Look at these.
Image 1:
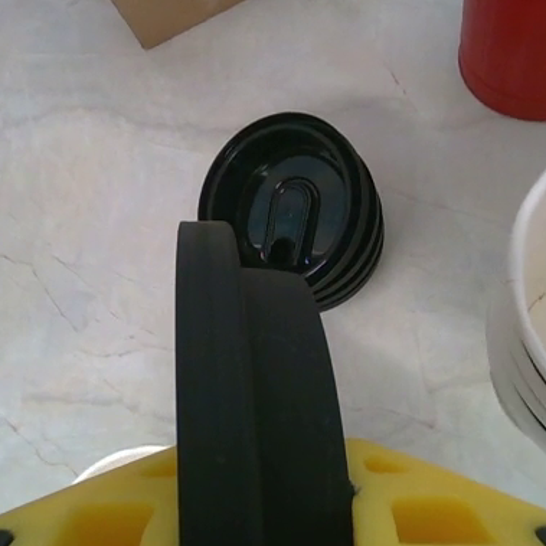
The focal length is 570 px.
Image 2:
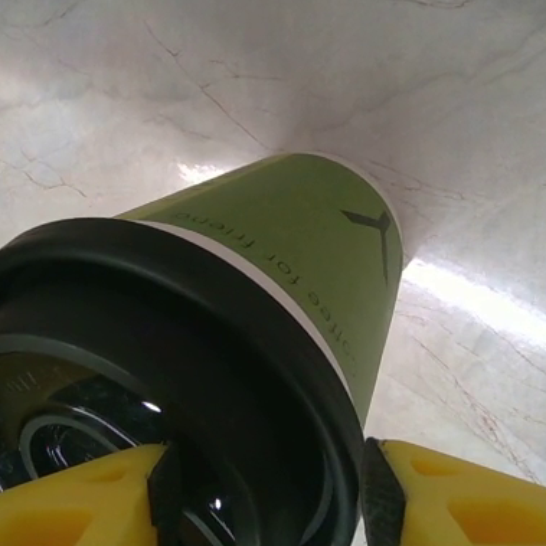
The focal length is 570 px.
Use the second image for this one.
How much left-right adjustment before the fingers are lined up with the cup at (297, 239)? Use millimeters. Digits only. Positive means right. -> 6
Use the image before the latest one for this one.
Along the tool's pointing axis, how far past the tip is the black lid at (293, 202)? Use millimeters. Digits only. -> 196
